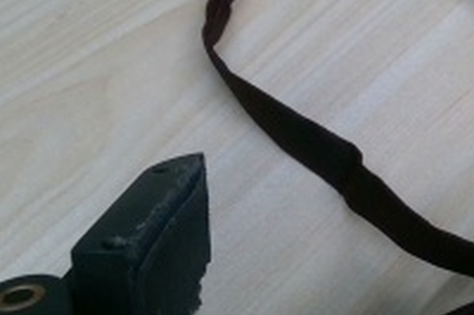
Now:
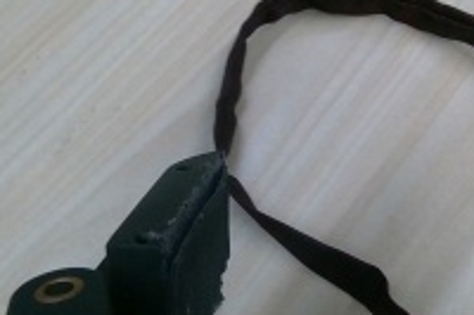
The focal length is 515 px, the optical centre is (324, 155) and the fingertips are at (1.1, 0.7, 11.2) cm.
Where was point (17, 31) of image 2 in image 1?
out of view
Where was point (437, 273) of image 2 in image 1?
[415, 168]
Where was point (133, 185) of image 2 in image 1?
[119, 61]
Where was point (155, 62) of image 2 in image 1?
out of view
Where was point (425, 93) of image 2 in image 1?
[419, 11]
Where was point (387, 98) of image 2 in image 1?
[381, 11]
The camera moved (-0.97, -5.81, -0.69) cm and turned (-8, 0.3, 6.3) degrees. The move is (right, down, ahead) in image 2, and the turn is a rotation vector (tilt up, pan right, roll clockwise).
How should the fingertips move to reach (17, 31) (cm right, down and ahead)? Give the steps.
In image 1: out of view, so can't triangulate
Depth by eye ≈ 19.3 cm
Right of the camera = (x - centre x) * depth / focal length = (17 - 324) * 19.3 / 515 = -11.5 cm
Down from the camera = (y - centre y) * depth / focal length = (31 - 155) * 19.3 / 515 = -4.6 cm
From the fingertips = (right, down, depth) - fingertips = (-11.5, -4.6, 19.3) - (1.1, 0.7, 11.2) = (-12.6, -5.3, 8.1) cm
Between the fingers? no
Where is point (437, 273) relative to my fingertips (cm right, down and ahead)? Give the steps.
In image 1: (415, 168)
Lens distortion: small
Corrected for the turn = (415, 168) rotated by (8, -0.3, -6.3) degrees = (410, 86)
Parallax in y = 86 - 273 = -187 px
Pixels from centre = 86 - 155 = -69 px
Depth = (focal length * move down - pixels from centre * move ahead) / parallax = (515 * (-5.81) - (-69) * (-0.69)) / (-187) = (-2992.15 - 47.61) / (-187) = -3039.76 / (-187) = 16.3 cm
Right of the camera = (x - centre x) * depth / focal length = (437 - 324) * 16.3 / 515 = 3.6 cm
Down from the camera = (y - centre y) * depth / focal length = (273 - 155) * 16.3 / 515 = 3.7 cm
From the fingertips = (right, down, depth) - fingertips = (3.6, 3.7, 16.3) - (1.1, 0.7, 11.2) = (2.5, 3.0, 5.1) cm
Between the fingers? no
